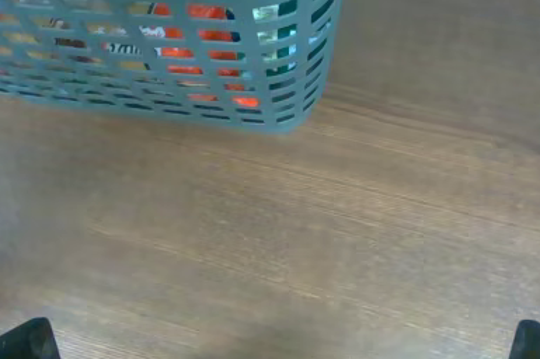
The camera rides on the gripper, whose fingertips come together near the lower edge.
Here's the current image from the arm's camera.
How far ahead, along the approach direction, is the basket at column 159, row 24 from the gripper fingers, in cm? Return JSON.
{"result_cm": 20.3}
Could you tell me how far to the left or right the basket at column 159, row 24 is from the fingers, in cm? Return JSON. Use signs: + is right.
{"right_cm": -7.4}
